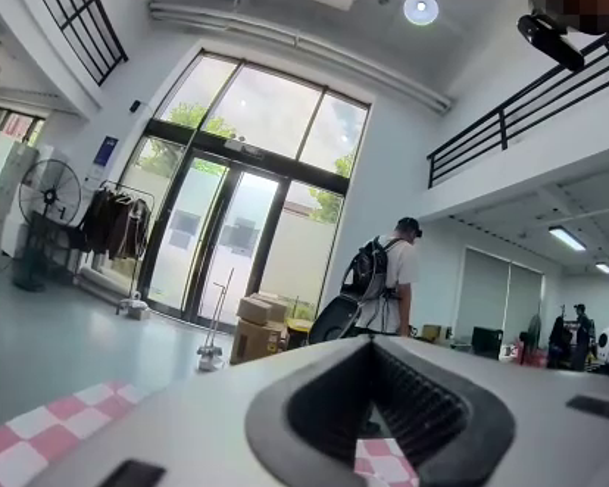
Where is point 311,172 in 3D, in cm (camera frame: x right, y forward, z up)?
(7.5, 337.5, 109.5)

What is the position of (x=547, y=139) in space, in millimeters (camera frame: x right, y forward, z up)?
(2015, 1026, 896)

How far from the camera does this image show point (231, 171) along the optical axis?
330.4 cm

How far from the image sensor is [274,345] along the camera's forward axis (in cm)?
229.9

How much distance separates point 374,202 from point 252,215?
1827 millimetres

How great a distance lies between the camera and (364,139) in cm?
330.7

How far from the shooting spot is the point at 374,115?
3372 mm

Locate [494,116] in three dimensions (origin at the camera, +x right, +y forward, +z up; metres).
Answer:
(2.369, 1.887, 1.662)

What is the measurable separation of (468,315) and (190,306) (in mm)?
4502

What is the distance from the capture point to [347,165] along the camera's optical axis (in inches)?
137.21

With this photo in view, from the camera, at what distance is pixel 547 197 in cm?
135.6

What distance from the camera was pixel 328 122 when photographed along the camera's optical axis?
3.548 meters

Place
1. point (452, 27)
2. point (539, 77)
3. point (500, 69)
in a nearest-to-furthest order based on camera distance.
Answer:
point (539, 77), point (500, 69), point (452, 27)

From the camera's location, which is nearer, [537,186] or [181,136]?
[537,186]

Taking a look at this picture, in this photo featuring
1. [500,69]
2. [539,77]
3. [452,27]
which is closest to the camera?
[539,77]

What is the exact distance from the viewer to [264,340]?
7.555 ft

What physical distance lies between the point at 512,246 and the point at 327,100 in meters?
4.894

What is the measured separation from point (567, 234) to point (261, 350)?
13.178ft

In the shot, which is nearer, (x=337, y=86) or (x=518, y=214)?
(x=518, y=214)

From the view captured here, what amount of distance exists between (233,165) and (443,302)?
13.109 ft

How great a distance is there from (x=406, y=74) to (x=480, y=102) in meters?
1.719

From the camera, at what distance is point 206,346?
84.23 inches

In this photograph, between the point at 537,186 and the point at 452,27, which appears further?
the point at 452,27
